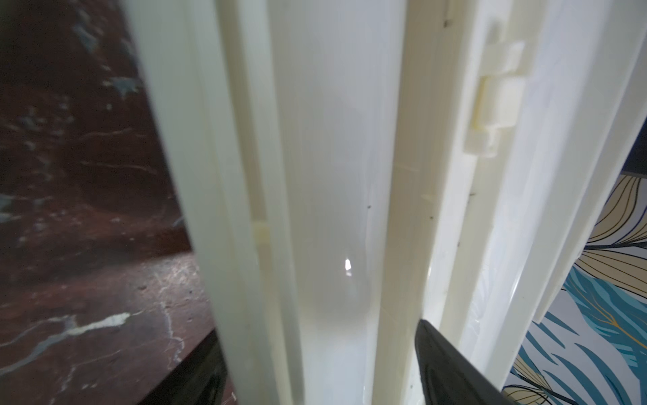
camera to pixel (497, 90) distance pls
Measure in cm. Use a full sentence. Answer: Pixel (497, 90) sits 6.6 cm from the camera.
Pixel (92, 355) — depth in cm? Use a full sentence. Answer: The camera is separated from pixel (92, 355) by 10.6 cm.
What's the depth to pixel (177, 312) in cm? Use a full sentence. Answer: The range from the camera to pixel (177, 312) is 12.0 cm.
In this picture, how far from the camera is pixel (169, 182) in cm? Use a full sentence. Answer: From where the picture was taken, pixel (169, 182) is about 10.1 cm away.
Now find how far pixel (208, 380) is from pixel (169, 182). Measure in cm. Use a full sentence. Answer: Pixel (169, 182) and pixel (208, 380) sit about 7.5 cm from each other.
